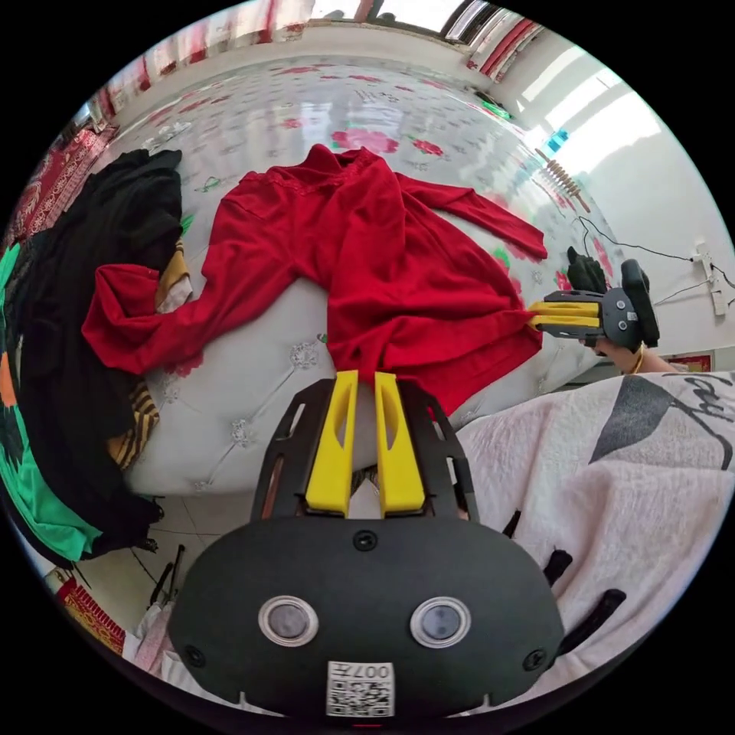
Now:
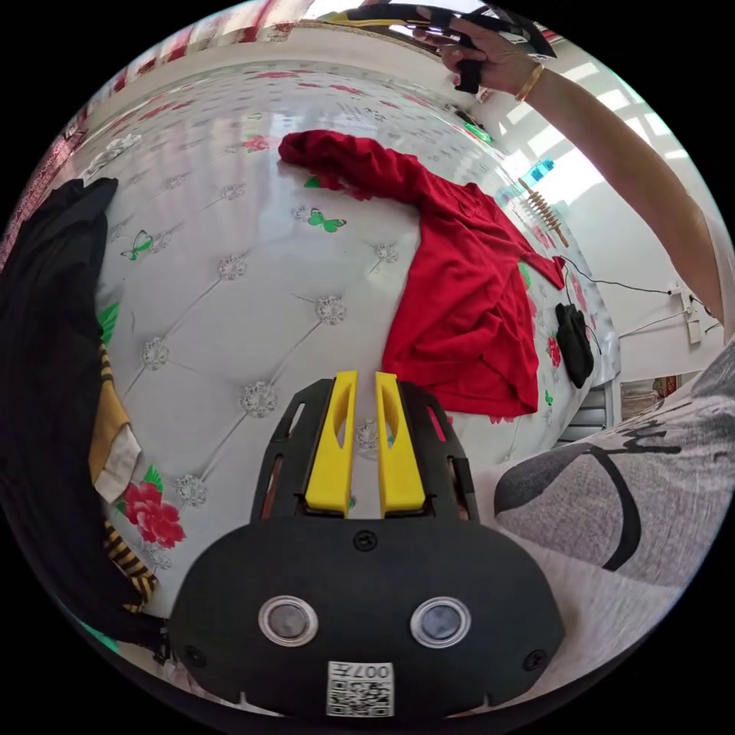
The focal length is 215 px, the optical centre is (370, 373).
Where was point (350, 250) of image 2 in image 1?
hidden
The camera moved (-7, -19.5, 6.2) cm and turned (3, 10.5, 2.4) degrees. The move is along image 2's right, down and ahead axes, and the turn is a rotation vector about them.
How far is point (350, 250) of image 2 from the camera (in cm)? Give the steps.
Same point in image 1: hidden, so can't triangulate
Estimated depth ≈ 29.2 cm
